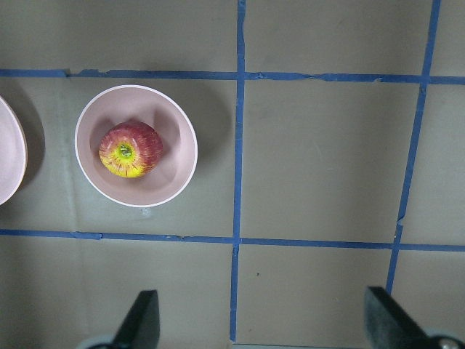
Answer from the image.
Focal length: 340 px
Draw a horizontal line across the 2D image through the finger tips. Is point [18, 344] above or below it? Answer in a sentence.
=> Point [18, 344] appears below the finger tips in the 2D image.
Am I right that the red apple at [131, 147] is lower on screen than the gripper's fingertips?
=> No.
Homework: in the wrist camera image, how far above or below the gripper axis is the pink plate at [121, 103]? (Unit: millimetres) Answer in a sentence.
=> Move 123 mm up.
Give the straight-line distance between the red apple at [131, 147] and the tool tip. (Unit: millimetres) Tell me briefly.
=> 294 mm, roughly.
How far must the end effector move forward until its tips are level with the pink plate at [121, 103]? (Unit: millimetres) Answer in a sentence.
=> That'd be 284 mm.
